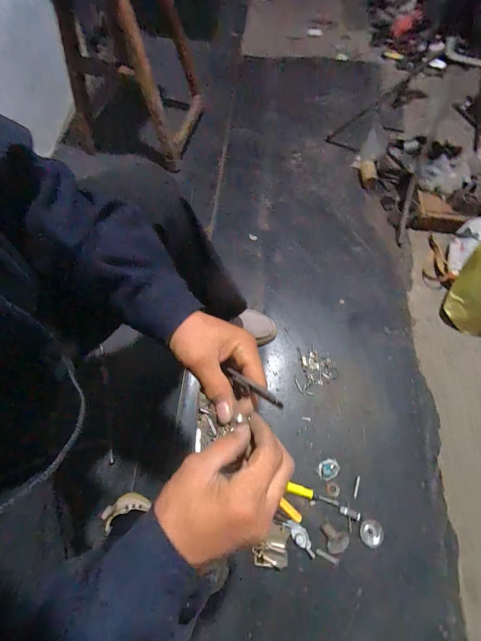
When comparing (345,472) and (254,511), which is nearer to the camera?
(254,511)

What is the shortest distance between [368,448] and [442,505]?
0.175 metres

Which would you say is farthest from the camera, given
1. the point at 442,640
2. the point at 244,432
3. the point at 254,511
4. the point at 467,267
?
the point at 467,267

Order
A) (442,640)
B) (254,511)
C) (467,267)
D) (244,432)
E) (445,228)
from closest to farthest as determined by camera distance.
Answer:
(254,511)
(244,432)
(442,640)
(467,267)
(445,228)

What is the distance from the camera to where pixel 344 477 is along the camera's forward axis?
646 mm

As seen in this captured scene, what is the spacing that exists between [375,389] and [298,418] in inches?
7.85

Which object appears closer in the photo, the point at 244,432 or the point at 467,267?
the point at 244,432

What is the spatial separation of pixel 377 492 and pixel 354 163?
0.936m

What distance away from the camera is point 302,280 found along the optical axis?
32.96 inches

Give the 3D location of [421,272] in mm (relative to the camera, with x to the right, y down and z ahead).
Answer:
(517, -136, 842)

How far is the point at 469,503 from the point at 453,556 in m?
0.147

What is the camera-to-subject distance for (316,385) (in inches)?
28.04

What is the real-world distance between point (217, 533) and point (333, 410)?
0.552 metres

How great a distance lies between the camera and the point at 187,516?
20.3 centimetres

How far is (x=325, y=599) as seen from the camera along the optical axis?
61.2 cm

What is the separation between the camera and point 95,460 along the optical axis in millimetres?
620

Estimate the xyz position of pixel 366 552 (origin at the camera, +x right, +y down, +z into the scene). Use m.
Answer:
(0.266, 0.490, 0.620)

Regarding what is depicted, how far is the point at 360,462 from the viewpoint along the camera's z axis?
0.659 m

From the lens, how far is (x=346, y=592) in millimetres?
604

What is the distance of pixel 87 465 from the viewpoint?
2.016 feet

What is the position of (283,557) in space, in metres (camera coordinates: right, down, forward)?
(0.085, 0.464, 0.575)

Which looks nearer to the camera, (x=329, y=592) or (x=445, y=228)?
(x=329, y=592)

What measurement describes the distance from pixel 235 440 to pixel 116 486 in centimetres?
50.0
